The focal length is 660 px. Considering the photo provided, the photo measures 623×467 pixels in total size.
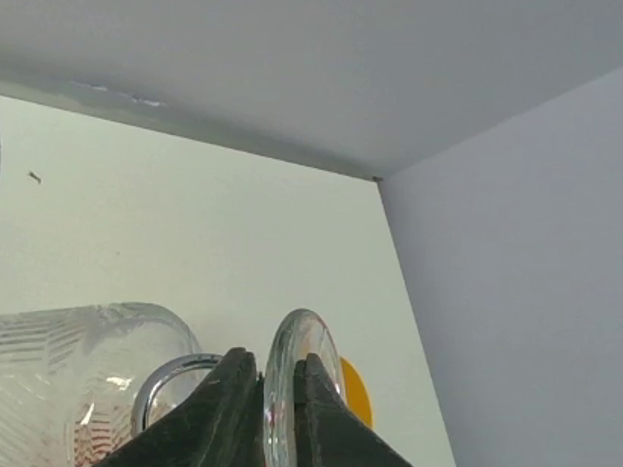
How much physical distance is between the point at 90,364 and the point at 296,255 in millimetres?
344

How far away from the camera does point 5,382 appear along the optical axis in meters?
0.449

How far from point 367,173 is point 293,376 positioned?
90.8 cm

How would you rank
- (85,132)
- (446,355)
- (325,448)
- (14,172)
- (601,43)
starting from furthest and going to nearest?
(446,355), (601,43), (85,132), (14,172), (325,448)

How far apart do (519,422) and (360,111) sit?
476mm

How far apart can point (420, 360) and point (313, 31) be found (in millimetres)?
502

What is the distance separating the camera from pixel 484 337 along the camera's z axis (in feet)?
3.075

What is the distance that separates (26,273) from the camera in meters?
0.504

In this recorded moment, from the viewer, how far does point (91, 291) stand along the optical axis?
0.545 meters

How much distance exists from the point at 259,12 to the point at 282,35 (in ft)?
0.150

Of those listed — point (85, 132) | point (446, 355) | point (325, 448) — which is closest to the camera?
point (325, 448)

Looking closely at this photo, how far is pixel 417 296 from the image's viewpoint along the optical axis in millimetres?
1005

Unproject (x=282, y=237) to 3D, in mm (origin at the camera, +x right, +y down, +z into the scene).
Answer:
(-35, 6, 780)

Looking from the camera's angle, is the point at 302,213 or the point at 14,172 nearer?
the point at 14,172

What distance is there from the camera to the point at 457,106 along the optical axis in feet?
2.842

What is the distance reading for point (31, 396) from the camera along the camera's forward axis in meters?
0.453

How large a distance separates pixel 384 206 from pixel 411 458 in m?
0.403

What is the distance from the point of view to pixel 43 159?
21.92 inches

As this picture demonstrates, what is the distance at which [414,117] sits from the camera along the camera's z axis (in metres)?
0.863

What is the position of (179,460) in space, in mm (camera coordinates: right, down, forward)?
(-17, 29, 82)

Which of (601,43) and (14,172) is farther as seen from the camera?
(601,43)

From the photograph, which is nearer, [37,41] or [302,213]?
[37,41]

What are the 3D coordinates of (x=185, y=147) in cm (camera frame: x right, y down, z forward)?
(-13.4, -8.9, 70.4)
